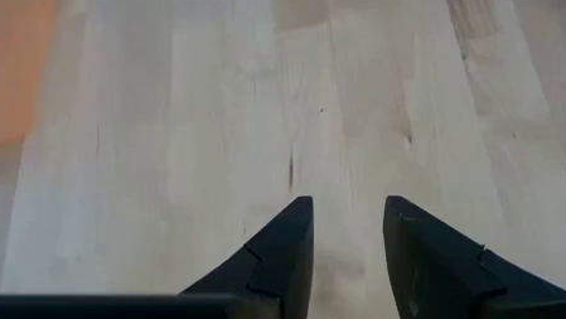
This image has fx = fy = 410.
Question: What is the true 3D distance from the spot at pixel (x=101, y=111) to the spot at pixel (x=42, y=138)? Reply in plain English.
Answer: Around 5.9 cm.

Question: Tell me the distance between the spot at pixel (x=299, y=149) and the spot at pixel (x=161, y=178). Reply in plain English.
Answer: Approximately 11.1 cm.

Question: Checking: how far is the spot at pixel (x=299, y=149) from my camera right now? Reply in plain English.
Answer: 30.5 cm from the camera.

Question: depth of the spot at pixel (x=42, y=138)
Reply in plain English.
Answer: I'd estimate 37.0 cm.

